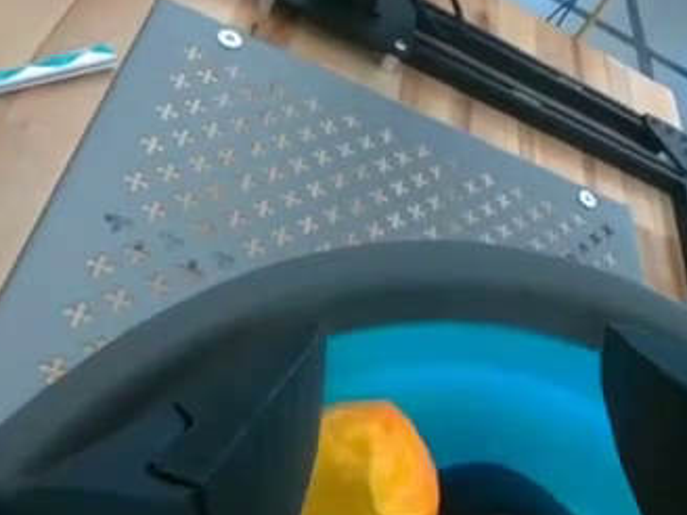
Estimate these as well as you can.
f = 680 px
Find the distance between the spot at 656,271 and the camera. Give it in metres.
0.555
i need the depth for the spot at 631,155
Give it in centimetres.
60.9
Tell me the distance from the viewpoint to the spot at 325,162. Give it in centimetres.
46.6
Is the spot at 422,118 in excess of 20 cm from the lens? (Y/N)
Y
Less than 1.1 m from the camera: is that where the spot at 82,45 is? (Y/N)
Y
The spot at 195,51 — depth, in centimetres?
47.4
